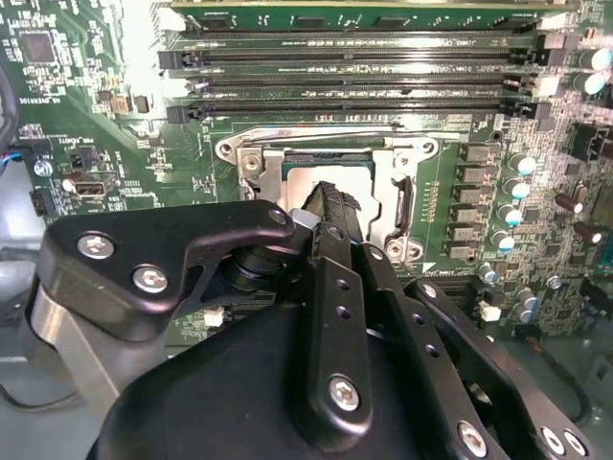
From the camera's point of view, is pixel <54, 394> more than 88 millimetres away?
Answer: yes
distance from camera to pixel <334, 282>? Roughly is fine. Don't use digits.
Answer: ninety-one millimetres
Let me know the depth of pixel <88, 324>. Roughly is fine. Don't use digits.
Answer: sixty-seven millimetres
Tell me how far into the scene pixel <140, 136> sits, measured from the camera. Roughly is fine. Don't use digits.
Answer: one hundred seventy-three millimetres
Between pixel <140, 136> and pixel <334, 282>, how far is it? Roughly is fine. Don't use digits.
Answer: one hundred twenty-eight millimetres
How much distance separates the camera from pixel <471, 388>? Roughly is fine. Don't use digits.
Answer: ninety-eight millimetres
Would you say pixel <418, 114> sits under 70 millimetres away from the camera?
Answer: no
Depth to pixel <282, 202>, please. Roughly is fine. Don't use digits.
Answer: one hundred seventy-nine millimetres
